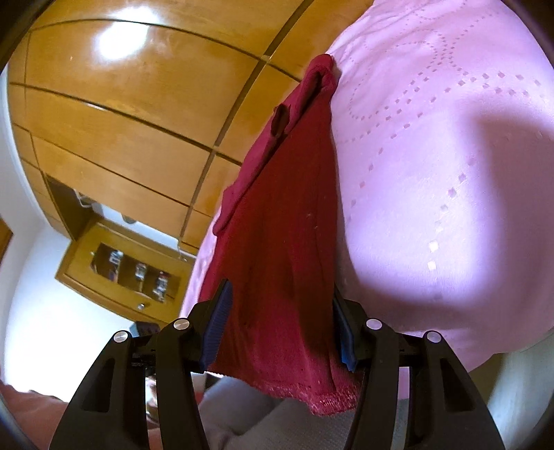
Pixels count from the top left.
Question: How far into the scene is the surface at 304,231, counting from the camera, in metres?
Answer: about 0.142 m

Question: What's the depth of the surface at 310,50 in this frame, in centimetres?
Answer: about 41.5 cm

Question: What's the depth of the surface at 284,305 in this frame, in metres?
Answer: about 0.135 m

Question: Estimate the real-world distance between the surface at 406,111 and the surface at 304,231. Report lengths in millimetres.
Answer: about 107 mm

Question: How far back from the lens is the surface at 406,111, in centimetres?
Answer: about 10.2 cm

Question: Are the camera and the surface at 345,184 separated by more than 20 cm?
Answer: nope

